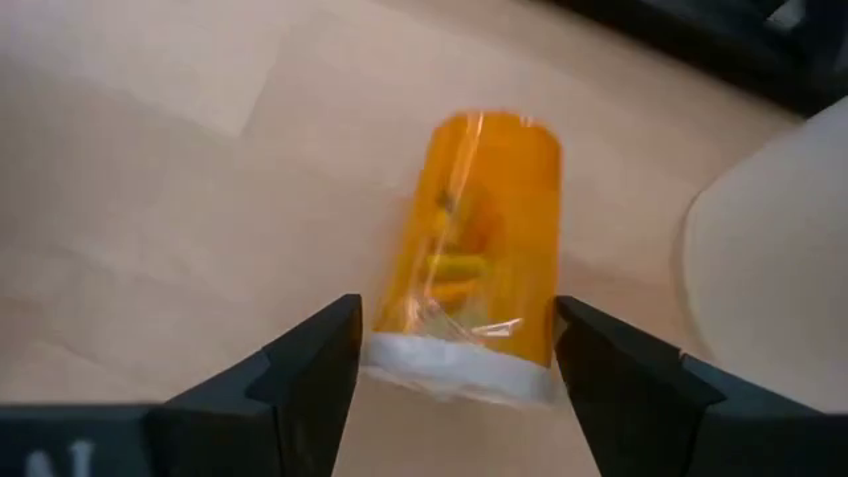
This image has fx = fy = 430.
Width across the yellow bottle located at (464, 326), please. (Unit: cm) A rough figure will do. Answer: 4 centimeters.
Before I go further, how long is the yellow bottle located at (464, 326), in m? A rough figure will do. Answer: 0.07 meters.
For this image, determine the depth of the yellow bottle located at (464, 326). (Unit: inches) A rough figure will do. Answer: 3 inches.
